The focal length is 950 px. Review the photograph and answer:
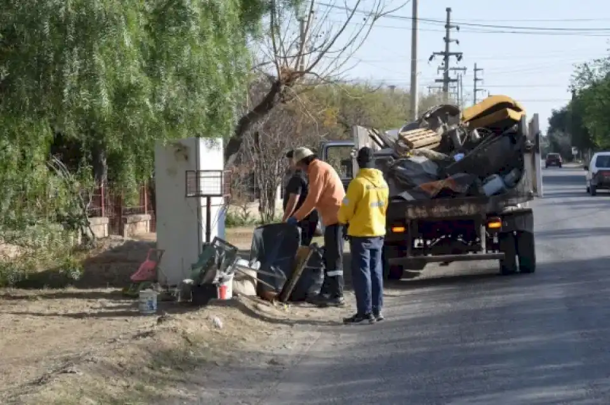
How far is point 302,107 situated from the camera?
60.1ft

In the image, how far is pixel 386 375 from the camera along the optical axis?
7.73 metres

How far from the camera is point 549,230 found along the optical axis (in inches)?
881

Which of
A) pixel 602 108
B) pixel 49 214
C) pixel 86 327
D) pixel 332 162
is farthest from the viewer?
pixel 602 108

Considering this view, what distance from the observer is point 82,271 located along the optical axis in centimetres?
1363

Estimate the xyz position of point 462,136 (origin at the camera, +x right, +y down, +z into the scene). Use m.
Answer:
(2.48, -1.05, 15.05)

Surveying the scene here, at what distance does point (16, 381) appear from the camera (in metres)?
7.52

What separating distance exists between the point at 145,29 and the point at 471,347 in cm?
454

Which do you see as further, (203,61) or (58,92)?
(203,61)

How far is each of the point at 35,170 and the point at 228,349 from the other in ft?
14.8

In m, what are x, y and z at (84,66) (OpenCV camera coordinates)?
(-1.98, -1.22, 8.57)

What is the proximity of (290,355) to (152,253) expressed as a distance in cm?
436

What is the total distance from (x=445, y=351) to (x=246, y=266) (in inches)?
132

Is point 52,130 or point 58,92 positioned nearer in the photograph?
point 58,92

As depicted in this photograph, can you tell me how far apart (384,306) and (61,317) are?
3869mm

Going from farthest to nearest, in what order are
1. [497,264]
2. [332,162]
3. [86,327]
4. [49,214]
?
[332,162], [497,264], [49,214], [86,327]

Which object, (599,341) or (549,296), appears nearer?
(599,341)

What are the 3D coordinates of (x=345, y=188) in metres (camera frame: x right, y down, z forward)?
(0.70, -0.24, 16.62)

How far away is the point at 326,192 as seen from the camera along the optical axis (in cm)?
1146

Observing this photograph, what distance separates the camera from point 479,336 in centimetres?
915

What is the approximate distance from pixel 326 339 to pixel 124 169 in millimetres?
5218

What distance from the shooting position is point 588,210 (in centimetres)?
2966

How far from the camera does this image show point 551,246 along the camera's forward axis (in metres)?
18.3
